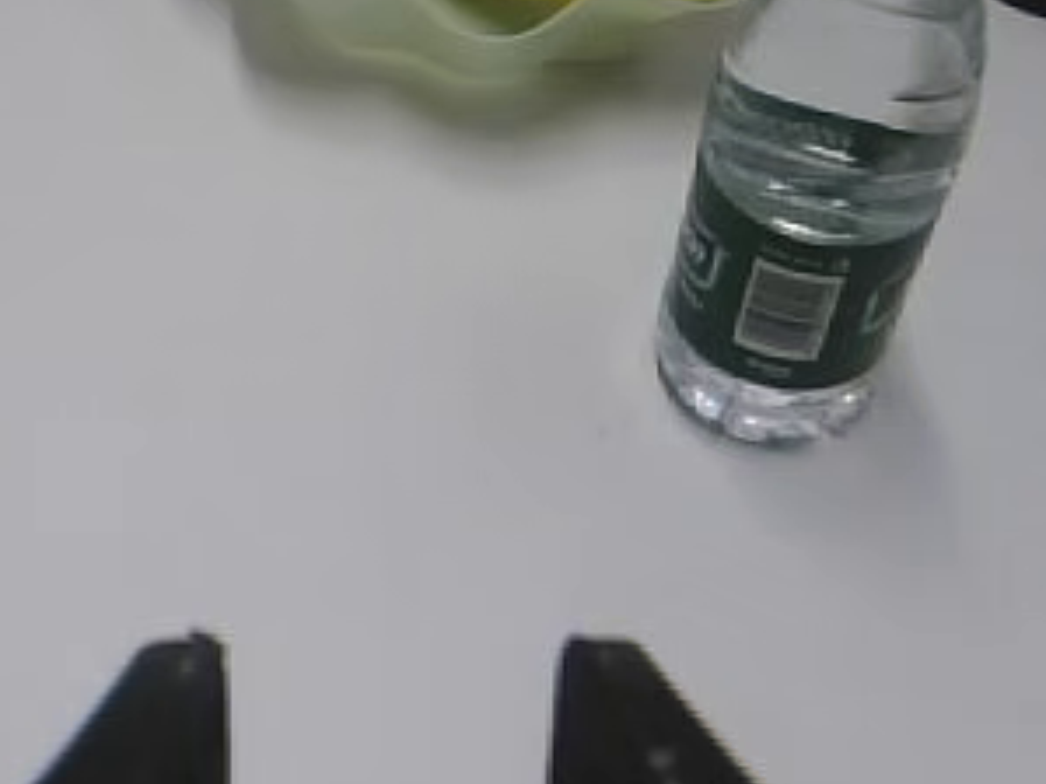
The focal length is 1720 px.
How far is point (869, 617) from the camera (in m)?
0.410
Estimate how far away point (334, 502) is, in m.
0.429
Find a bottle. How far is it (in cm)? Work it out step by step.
Location: (841, 110)
Edges: (721, 70), (963, 151)
Span in pixels = sqrt((963 - 721)^2 + (151 - 70)^2) = 255 px
True span: about 5.5 cm
Depth = focal length * true span / span in pixels = 1720 * 5.5 / 255 = 37.1 cm
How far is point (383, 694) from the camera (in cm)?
39.2
